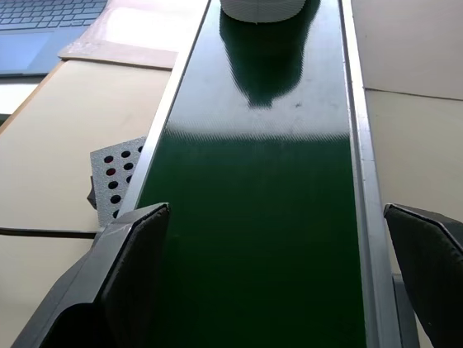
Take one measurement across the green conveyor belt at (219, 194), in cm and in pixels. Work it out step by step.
Real size ~ 7.6 cm
Endpoints: (140, 200), (353, 184)
Size in pixels = sqrt((353 - 140)**2 + (200 - 184)**2) = 214 px
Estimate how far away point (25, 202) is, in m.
0.169
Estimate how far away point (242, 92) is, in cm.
14.7
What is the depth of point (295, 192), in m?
0.115
